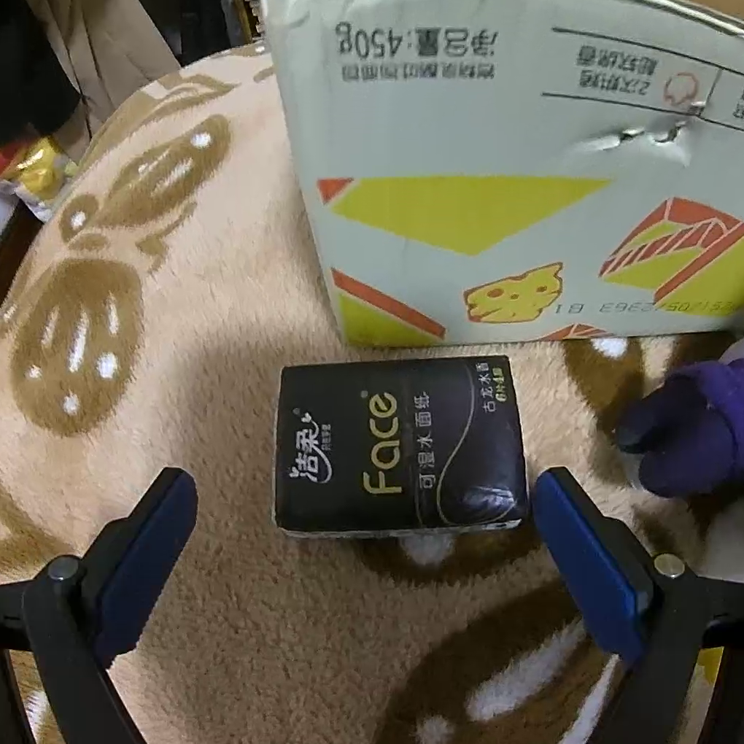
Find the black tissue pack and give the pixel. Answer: 400,448
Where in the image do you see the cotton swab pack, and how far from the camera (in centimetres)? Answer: I can't tell, because I don't see any cotton swab pack.
